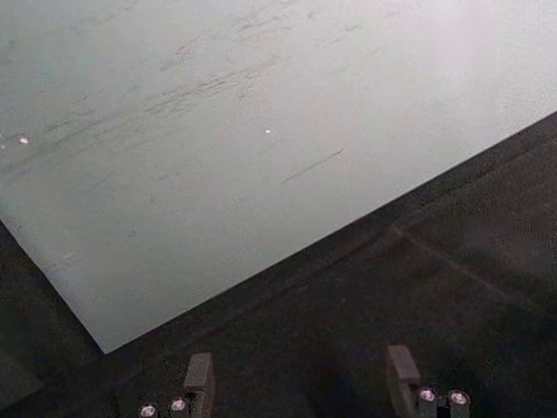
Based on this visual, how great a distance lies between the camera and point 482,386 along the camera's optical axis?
0.899 ft

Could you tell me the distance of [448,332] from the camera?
311mm

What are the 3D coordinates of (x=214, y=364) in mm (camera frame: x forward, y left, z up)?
(359, 51, -125)

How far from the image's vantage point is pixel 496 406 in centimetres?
26.2

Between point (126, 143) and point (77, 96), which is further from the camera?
point (126, 143)

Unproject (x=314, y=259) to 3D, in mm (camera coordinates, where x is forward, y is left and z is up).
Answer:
(426, -34, -48)

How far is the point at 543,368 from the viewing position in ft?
0.887

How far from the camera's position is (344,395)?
29.8cm

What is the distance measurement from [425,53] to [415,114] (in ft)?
0.357

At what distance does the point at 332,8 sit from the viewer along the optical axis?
2.242ft

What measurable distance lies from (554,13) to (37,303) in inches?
40.83

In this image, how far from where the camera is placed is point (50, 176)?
635 mm

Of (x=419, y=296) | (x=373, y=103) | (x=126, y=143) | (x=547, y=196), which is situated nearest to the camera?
(x=419, y=296)

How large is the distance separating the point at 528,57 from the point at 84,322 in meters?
0.950

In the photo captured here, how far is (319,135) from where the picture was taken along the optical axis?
29.56 inches

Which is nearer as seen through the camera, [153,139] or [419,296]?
[419,296]

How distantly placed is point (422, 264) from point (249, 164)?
16.22 inches

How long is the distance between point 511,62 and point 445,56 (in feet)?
0.524

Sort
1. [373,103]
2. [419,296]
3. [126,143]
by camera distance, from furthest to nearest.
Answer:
[373,103] → [126,143] → [419,296]

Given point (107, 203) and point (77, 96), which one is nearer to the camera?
point (77, 96)

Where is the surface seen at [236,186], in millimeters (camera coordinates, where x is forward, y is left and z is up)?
(732, 70, 38)

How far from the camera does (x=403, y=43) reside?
0.744 metres

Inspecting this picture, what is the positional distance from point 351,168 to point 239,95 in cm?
24.4
